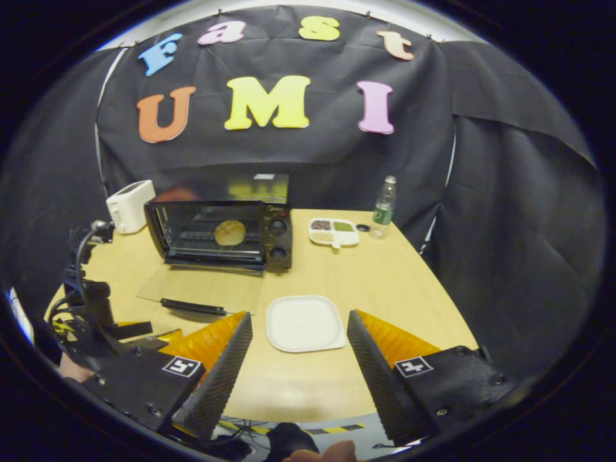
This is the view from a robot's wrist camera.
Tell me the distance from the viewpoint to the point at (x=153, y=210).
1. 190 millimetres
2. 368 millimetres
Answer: 2. 368 millimetres
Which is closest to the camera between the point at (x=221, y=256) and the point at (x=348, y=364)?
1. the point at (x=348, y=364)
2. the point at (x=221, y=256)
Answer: 1. the point at (x=348, y=364)
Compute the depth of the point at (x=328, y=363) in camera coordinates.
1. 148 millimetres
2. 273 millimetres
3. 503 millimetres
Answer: 2. 273 millimetres
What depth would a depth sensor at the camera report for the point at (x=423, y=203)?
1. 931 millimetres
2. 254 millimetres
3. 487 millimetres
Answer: 1. 931 millimetres
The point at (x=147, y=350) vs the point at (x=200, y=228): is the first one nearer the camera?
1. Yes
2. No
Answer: 1. Yes
